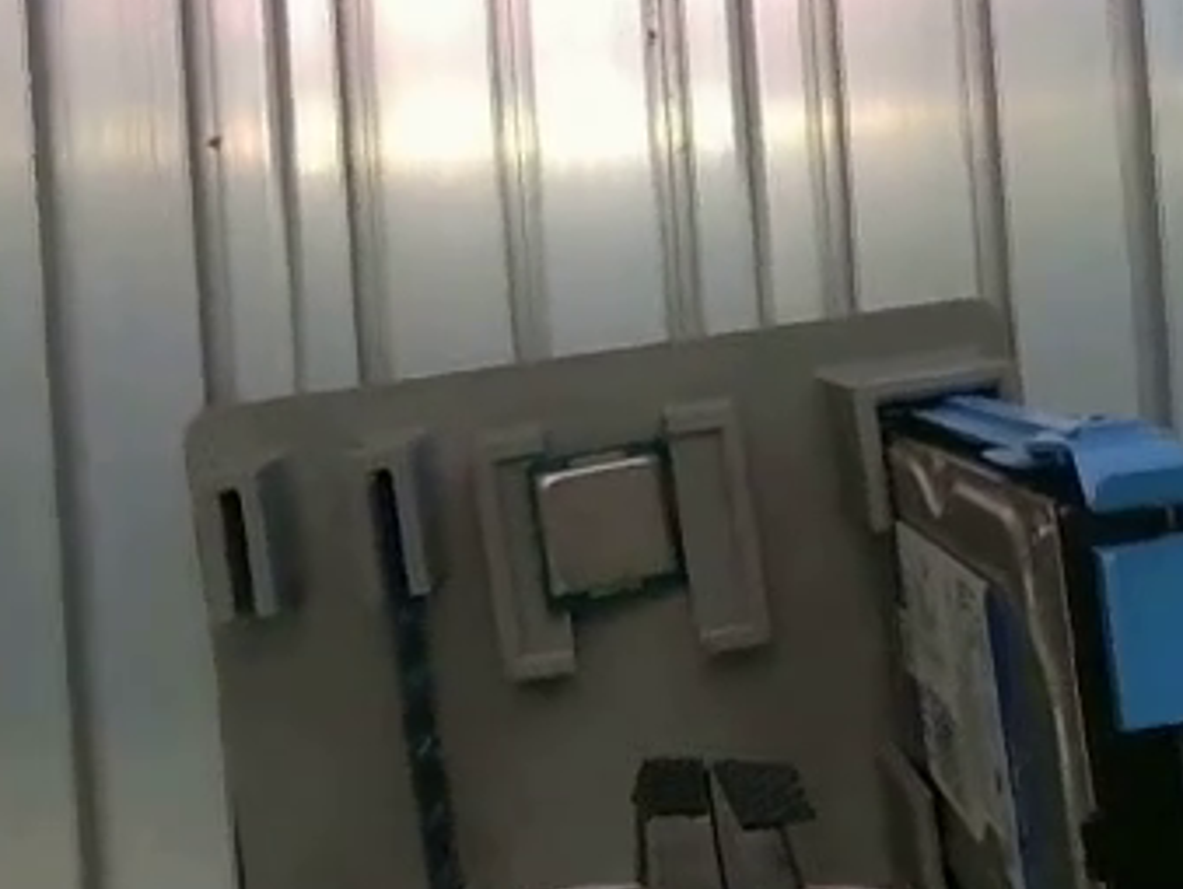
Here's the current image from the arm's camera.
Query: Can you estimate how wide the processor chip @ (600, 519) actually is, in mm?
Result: 33 mm
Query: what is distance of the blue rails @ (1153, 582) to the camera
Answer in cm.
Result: 20 cm
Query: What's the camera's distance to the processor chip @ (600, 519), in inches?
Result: 13 in
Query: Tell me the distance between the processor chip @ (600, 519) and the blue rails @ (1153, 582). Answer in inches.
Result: 6 in
